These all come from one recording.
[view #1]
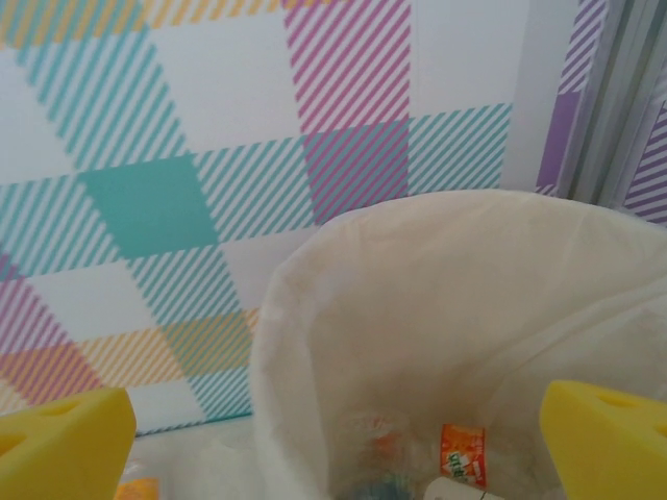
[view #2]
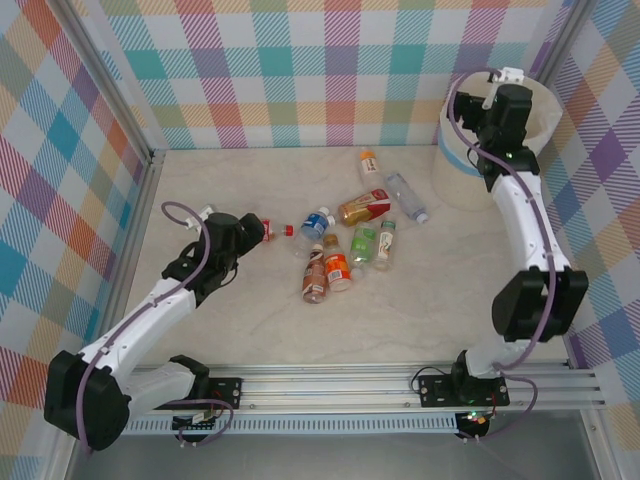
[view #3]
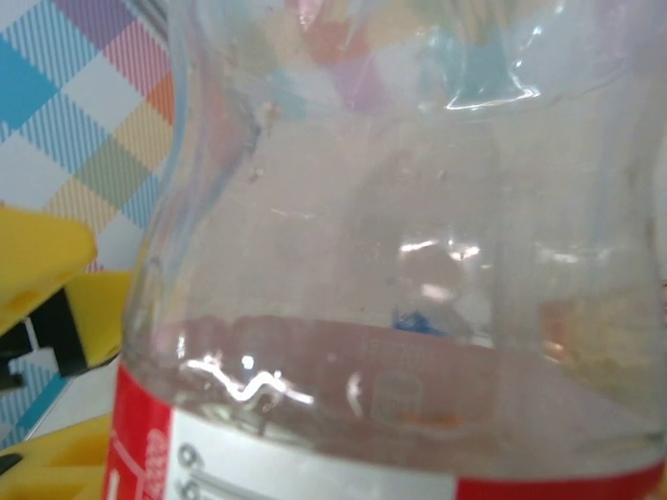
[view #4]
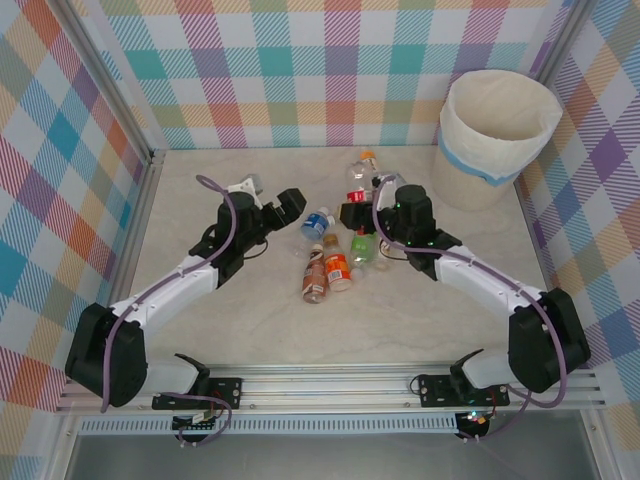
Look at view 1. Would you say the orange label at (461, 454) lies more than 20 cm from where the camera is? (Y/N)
Y.
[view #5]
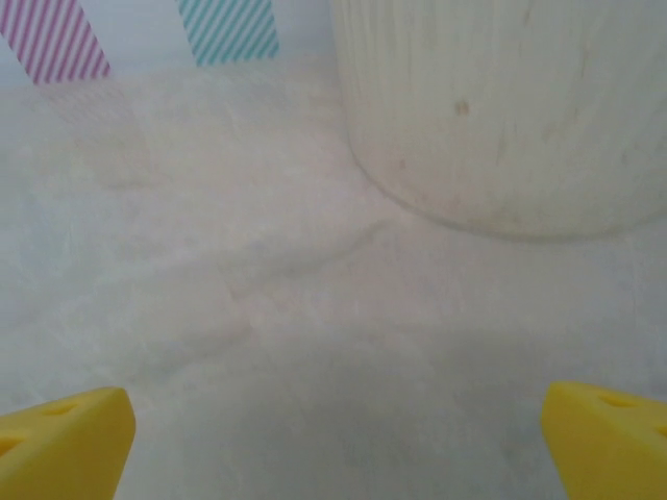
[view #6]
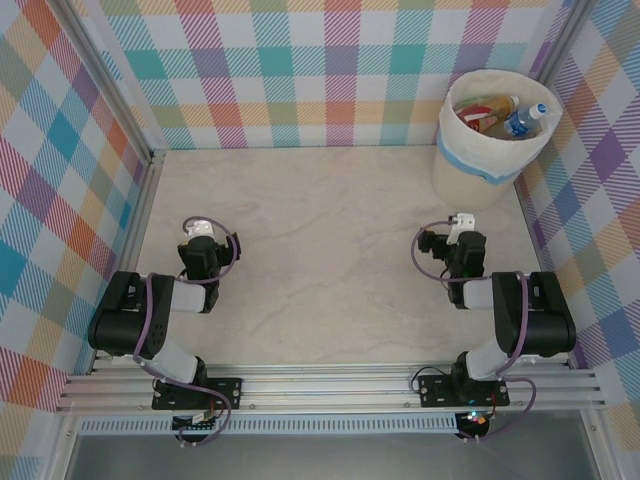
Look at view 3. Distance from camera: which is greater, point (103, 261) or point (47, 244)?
I think point (103, 261).
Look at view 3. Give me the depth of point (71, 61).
It's roughly 59.7 cm from the lens.
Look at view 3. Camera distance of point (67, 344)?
Roughly 22.8 cm from the viewpoint.
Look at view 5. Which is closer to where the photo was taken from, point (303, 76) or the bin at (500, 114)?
It's the bin at (500, 114).
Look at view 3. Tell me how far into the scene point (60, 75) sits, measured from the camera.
I'd estimate 59.0 cm.
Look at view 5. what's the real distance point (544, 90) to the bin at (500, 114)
Straight line: 1.8 cm.
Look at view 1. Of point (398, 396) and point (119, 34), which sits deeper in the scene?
Probably point (398, 396).
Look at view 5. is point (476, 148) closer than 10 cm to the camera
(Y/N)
N.
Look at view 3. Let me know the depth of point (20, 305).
Close to 12.9 cm.
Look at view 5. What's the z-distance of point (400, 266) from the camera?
Looks like 21.1 cm.
